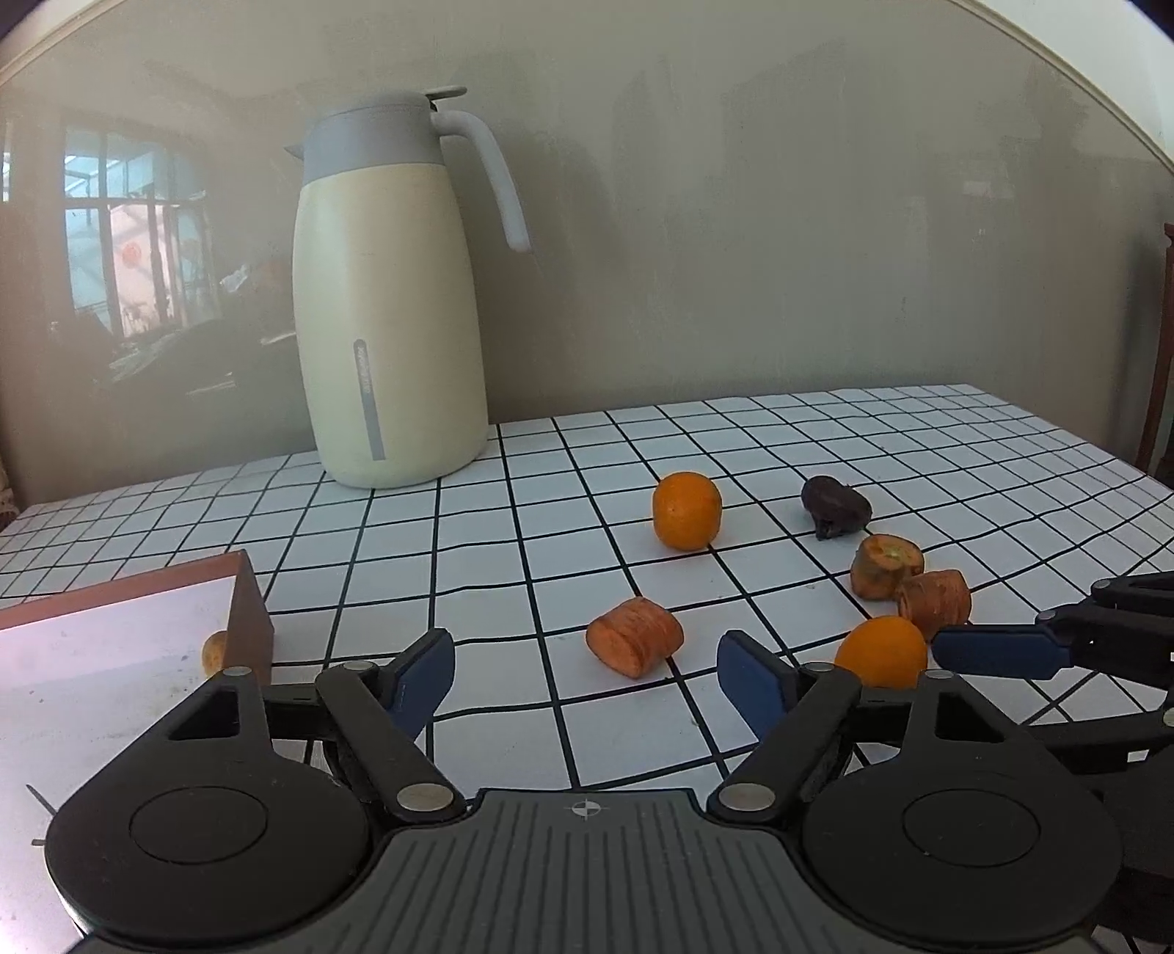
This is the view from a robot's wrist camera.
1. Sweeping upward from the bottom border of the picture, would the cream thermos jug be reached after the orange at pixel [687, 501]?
yes
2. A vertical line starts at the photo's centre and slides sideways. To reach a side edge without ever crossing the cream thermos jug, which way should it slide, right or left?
right
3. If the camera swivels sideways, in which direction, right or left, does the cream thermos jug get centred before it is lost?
left
